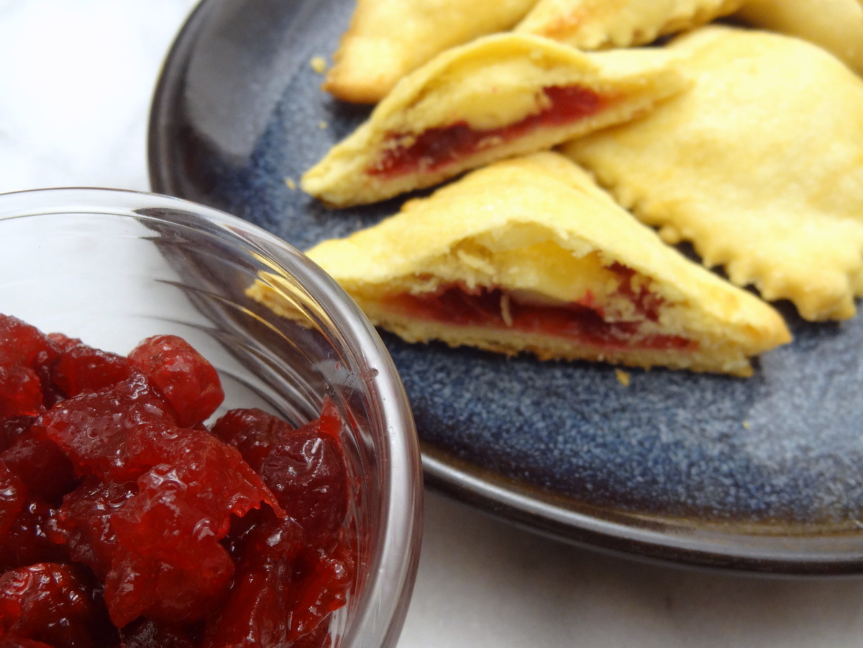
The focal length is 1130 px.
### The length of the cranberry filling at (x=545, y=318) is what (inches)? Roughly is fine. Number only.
2

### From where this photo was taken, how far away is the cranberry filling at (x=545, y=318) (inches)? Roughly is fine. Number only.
8

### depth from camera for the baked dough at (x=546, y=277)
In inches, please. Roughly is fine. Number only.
8

